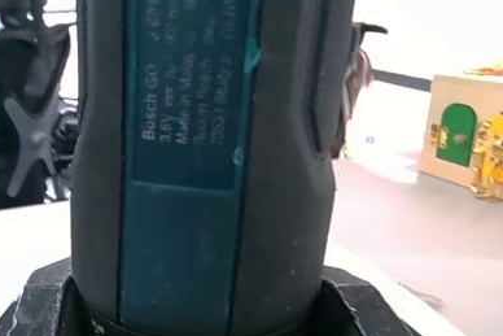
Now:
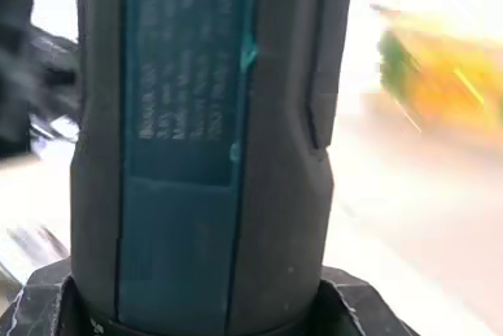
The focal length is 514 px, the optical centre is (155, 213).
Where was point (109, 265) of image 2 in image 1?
on the gripper
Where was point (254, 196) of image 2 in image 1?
on the gripper
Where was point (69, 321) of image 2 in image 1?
on the gripper
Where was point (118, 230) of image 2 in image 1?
on the gripper
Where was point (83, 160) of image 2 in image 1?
on the gripper
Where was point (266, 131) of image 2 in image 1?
on the gripper
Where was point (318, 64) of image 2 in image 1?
on the gripper
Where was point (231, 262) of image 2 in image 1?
on the gripper
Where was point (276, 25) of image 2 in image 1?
on the gripper
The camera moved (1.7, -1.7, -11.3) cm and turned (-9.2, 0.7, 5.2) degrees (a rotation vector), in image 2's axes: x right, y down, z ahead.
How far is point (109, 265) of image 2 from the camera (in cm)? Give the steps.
Same point in image 1: it moves with the camera, so can't triangulate
Depth: about 6.7 cm
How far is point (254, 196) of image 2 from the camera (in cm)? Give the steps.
Same point in image 1: it moves with the camera, so can't triangulate
Depth: about 6.1 cm
